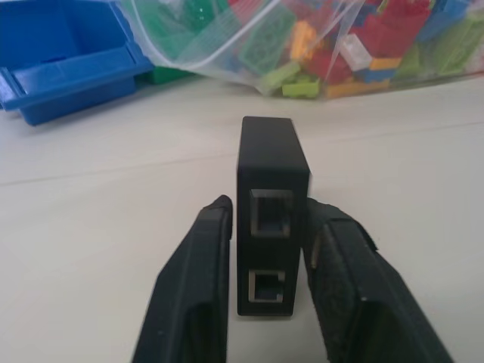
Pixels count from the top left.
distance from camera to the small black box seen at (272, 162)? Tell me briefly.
Close to 8.4cm.
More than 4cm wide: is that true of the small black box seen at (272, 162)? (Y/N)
N
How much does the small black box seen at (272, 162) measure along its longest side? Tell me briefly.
It's about 7.1cm long.
